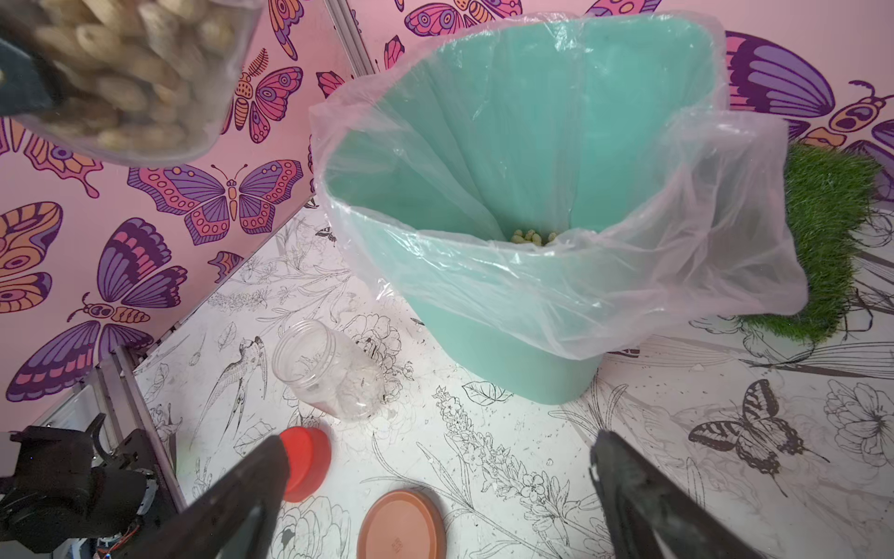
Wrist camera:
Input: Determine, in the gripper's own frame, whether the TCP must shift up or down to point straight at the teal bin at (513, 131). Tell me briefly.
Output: The gripper should go up.
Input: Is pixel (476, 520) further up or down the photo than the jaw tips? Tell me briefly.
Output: Pixel (476, 520) is further down in the photo.
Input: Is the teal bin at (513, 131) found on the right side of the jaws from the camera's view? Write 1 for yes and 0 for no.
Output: 1
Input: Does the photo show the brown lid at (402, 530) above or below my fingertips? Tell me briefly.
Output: The brown lid at (402, 530) appears below the fingertips in the photo.
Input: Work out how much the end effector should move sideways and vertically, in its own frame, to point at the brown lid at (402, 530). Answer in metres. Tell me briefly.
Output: You'd move 0.036 metres to the left and 0.247 metres down.
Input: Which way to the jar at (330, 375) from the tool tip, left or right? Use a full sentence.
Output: In this image, the jar at (330, 375) sits on the gripper's left.
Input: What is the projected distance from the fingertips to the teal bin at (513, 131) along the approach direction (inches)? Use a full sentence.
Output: The along-axis distance from the fingertips to the teal bin at (513, 131) works out to 11.0 inches.
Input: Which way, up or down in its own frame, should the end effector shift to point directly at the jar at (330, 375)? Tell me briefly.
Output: Shift down.
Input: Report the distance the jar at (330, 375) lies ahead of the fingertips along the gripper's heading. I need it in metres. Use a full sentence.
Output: To be level with the jar at (330, 375), the gripper must still advance 0.168 metres.
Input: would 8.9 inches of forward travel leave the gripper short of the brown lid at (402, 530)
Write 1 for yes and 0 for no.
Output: 0
